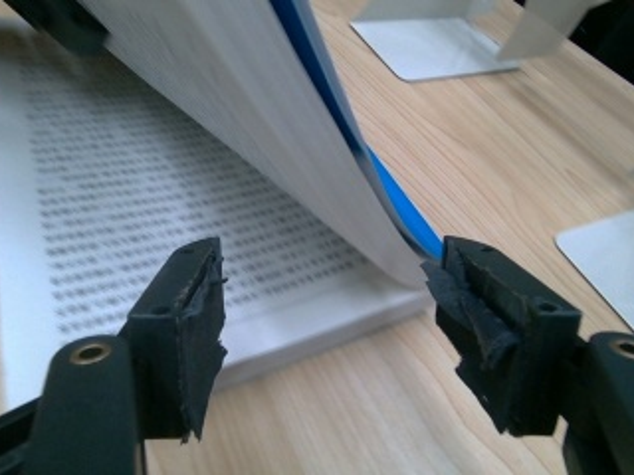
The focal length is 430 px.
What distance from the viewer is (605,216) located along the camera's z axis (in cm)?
28.4

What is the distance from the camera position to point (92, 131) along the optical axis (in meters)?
0.211

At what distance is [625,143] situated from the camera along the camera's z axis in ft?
1.139

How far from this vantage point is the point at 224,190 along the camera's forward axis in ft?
0.679

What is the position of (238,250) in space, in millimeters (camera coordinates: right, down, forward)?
(-35, 6, 188)

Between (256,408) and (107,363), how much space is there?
0.369ft

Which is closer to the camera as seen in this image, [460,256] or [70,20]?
[460,256]

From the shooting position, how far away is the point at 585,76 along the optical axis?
1.336 feet

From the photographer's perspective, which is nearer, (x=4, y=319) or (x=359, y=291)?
(x=4, y=319)

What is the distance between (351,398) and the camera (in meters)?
0.174

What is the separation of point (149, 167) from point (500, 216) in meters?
0.199

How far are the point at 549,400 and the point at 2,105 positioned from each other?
25.4 centimetres

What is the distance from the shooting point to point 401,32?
377mm

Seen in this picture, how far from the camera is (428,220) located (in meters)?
0.246

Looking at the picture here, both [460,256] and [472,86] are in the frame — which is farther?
[472,86]

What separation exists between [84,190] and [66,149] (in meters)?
0.029

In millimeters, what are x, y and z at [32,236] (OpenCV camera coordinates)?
(-116, 0, 169)

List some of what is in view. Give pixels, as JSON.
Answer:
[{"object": "raised pages", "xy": [242, 109]}]
